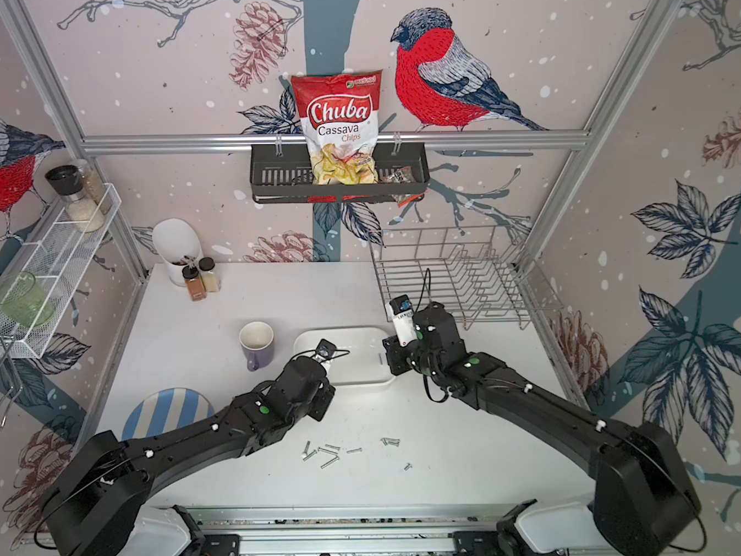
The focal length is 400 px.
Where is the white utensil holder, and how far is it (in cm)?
(179, 243), 112.9 cm
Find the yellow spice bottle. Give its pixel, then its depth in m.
(212, 282), 1.147 m
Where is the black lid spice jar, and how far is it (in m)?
(67, 181), 0.799 m
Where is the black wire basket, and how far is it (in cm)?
(278, 175), 95.3 cm
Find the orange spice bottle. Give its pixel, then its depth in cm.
(197, 290), 113.0 cm
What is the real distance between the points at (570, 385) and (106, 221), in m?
1.205
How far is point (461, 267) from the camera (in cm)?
114.8
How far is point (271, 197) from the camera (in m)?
0.922
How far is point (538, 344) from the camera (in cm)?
106.7
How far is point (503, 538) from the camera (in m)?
0.661
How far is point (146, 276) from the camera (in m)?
1.259
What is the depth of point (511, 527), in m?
0.654
